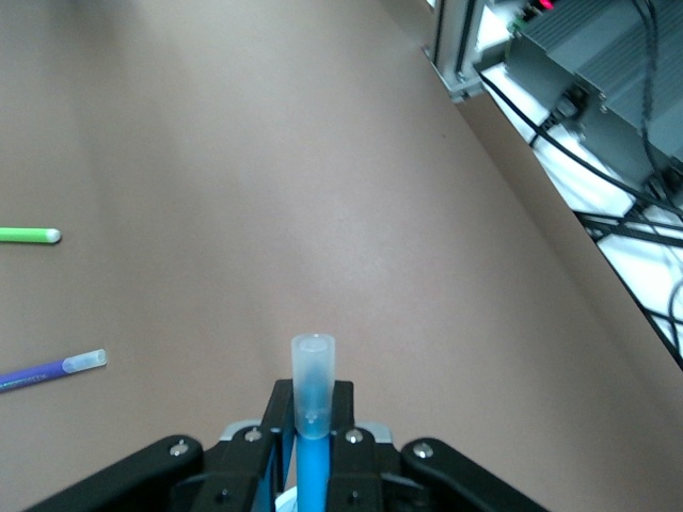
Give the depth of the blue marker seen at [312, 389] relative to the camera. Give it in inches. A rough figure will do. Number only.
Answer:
6
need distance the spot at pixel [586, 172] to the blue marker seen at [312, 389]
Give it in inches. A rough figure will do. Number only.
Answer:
16
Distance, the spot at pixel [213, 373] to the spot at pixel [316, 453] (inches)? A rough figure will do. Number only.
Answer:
11
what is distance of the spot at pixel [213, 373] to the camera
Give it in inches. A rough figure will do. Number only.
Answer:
15
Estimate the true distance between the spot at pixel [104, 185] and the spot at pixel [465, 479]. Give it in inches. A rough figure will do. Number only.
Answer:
20
